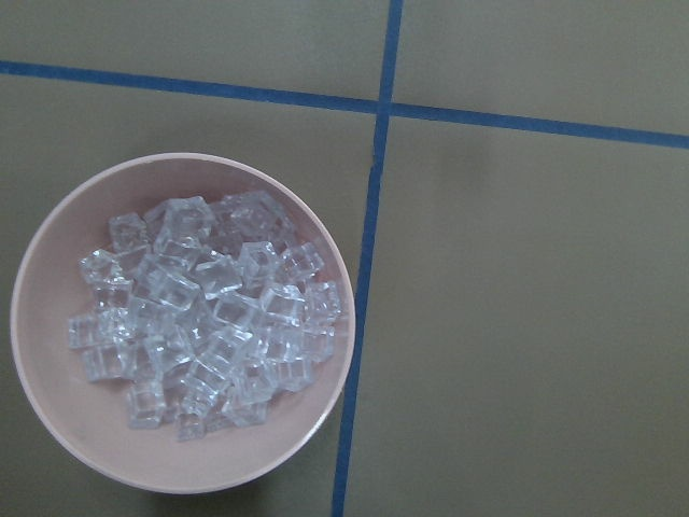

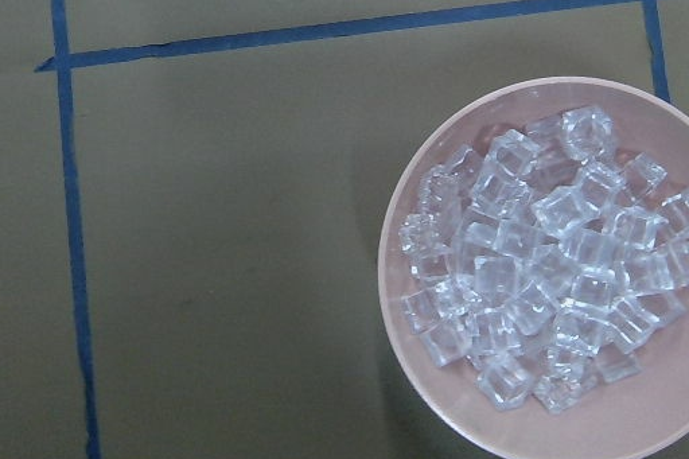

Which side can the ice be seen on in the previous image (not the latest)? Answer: left
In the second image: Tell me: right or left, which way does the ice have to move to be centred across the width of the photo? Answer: left
